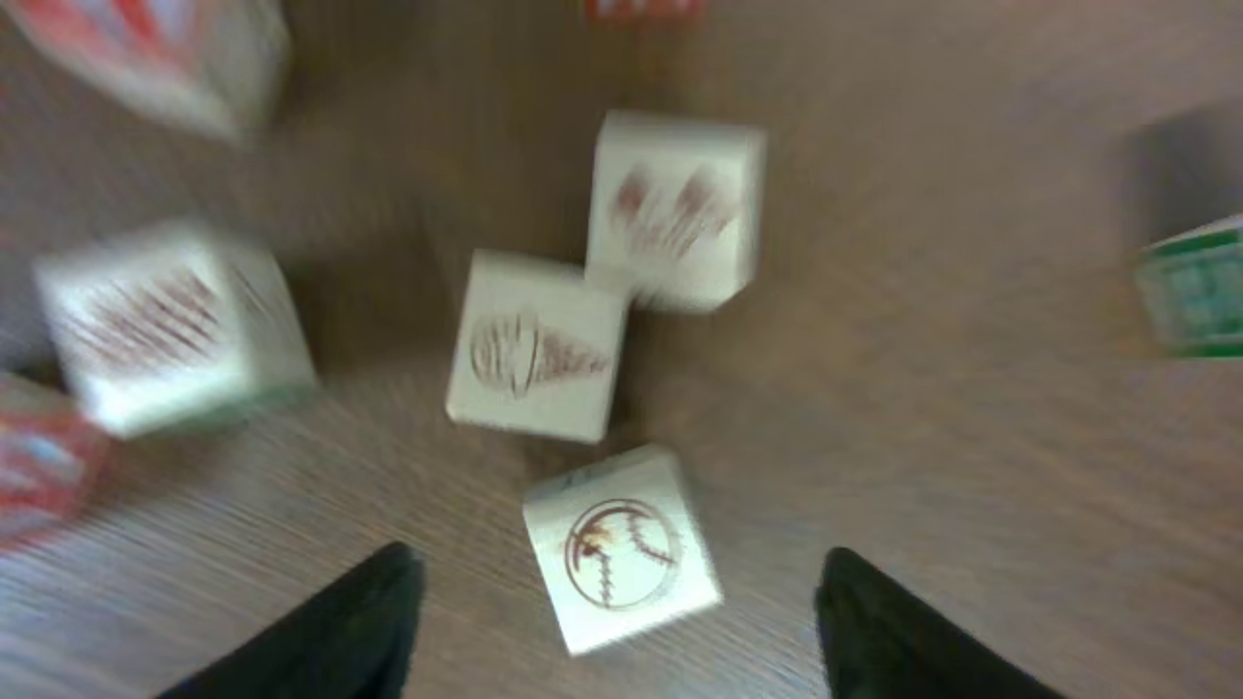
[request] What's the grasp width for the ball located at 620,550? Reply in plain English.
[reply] Somewhere near 21 mm.
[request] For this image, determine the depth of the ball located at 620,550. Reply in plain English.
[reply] 117 mm from the camera.
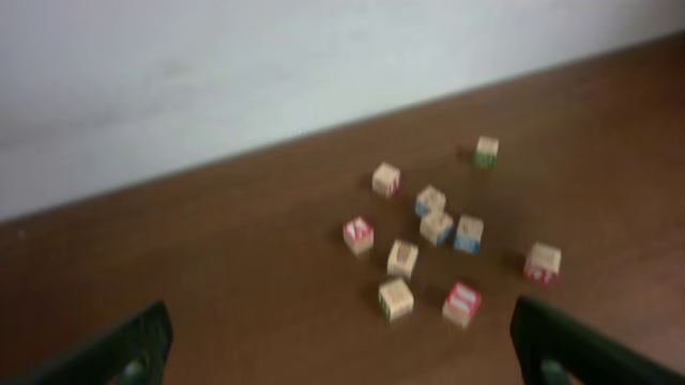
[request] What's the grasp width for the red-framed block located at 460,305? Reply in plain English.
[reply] Somewhere near 32 mm.
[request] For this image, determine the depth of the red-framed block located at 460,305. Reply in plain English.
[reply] 388 mm from the camera.
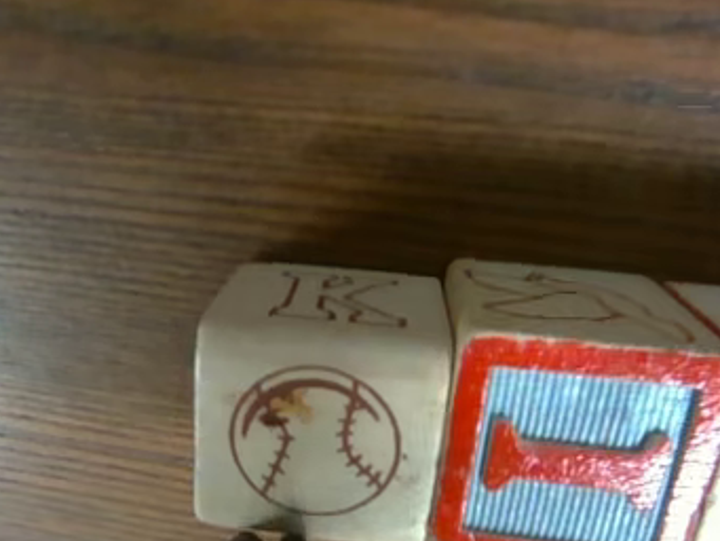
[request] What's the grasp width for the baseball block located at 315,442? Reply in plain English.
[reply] Somewhere near 30 mm.
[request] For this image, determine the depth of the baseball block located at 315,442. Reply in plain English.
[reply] 84 mm from the camera.
